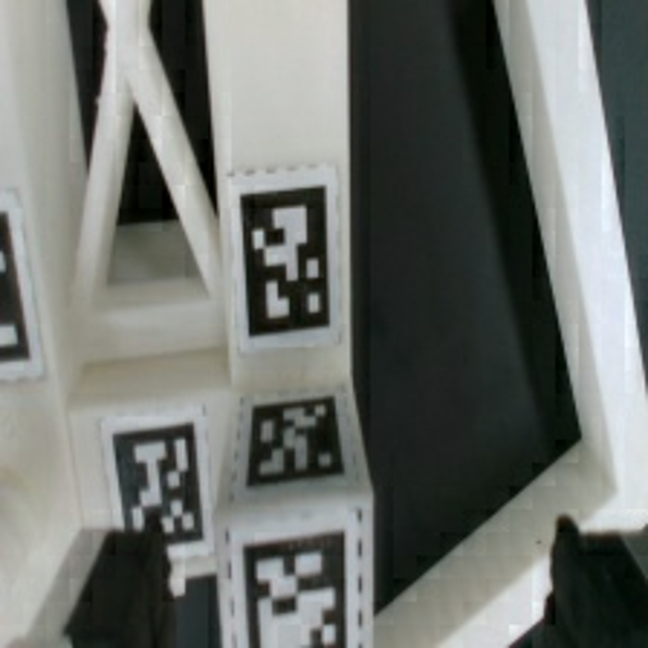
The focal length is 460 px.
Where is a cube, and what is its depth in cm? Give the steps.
Pixel: (296, 499)
Edges: (218, 517), (371, 517)
Apparent size = 371 - 218 = 153 px
Real size: about 3.0 cm
Distance from the camera = focal length * real size / apparent size = 460 * 3.0 / 153 = 9.0 cm
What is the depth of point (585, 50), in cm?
17.5
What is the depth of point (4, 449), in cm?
11.4
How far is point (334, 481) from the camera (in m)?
0.09
